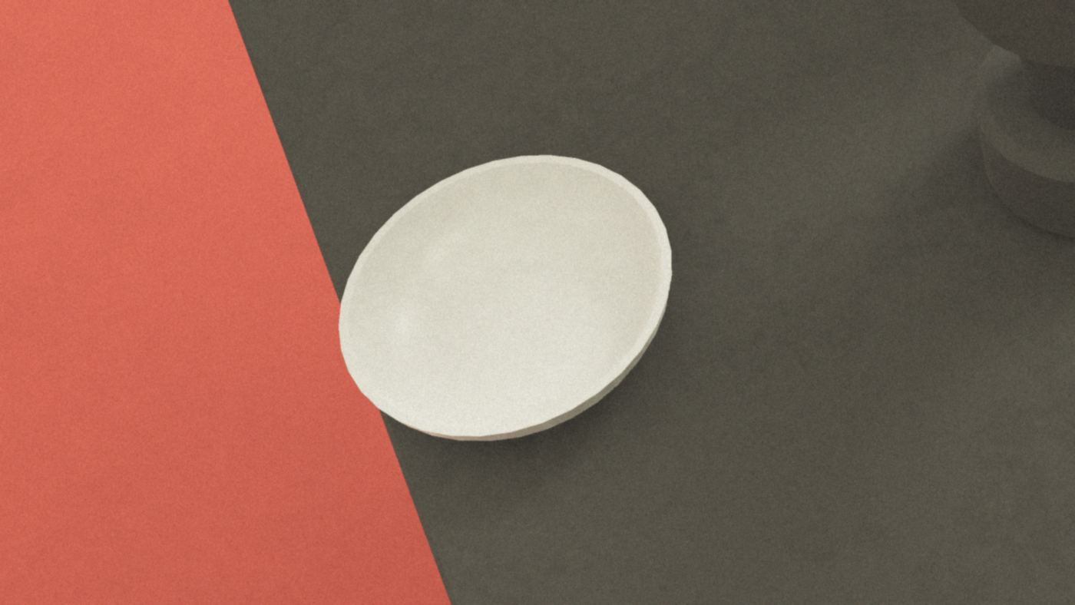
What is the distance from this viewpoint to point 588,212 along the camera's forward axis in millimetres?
685

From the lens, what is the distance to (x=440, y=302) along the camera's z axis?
69.1cm

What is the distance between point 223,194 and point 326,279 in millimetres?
158

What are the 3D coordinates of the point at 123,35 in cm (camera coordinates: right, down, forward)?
(-40.1, -25.8, 202.2)

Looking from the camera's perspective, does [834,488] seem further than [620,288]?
No

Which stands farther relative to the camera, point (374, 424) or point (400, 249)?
point (374, 424)

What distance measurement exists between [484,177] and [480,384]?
7.2cm

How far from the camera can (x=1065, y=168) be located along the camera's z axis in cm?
61.6

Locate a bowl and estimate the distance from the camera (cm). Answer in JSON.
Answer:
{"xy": [506, 298], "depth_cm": 68.5}

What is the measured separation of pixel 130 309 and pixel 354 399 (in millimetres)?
252

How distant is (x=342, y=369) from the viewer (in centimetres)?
169.4

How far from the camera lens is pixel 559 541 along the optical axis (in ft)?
2.06

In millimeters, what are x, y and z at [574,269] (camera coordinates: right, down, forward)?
(12, -11, 684)

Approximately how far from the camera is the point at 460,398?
66.5cm

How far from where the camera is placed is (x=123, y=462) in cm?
170.1

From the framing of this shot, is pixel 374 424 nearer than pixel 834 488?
No

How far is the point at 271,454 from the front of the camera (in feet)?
5.45

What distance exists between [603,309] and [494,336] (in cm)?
3.7
